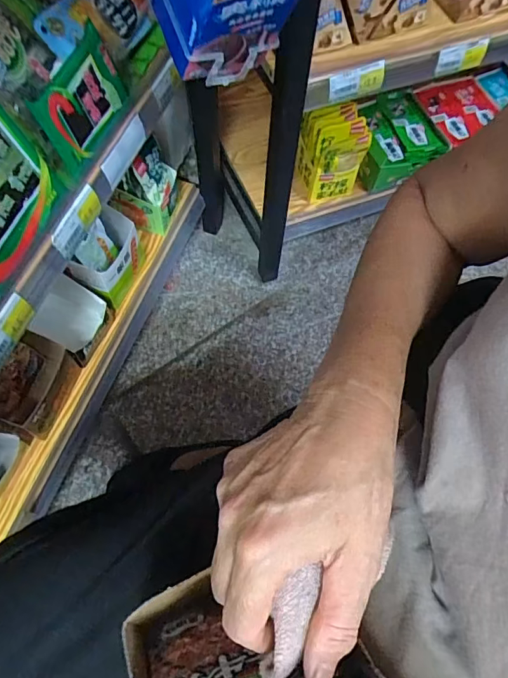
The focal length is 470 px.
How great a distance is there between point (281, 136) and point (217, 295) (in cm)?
32.6

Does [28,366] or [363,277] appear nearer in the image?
[363,277]

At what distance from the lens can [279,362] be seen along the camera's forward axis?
840 mm

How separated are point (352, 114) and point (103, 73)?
0.396 metres

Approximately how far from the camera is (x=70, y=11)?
512mm

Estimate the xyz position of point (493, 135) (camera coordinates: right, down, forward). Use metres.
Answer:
(0.138, -0.117, 0.271)

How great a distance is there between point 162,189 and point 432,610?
0.698 meters

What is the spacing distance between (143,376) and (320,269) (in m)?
0.402

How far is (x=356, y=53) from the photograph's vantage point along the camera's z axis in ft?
2.028

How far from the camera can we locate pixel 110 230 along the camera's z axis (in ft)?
2.386

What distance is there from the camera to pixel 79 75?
479 mm

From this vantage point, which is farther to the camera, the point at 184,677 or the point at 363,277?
the point at 363,277

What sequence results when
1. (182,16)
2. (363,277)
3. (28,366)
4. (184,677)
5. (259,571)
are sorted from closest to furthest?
1. (259,571)
2. (184,677)
3. (363,277)
4. (182,16)
5. (28,366)

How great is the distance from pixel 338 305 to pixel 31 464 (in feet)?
1.925

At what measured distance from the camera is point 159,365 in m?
0.836

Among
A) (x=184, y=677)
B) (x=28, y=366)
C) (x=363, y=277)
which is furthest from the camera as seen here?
(x=28, y=366)

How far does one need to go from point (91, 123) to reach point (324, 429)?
43.9 centimetres

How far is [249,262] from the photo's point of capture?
943 millimetres

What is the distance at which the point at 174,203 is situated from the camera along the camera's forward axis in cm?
81.5

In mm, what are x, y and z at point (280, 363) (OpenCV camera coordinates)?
(48, 45, 839)

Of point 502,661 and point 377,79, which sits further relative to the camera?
point 377,79

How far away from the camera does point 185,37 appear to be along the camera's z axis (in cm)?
43.4

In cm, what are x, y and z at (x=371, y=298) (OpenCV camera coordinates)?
(7.3, -2.5, 28.9)
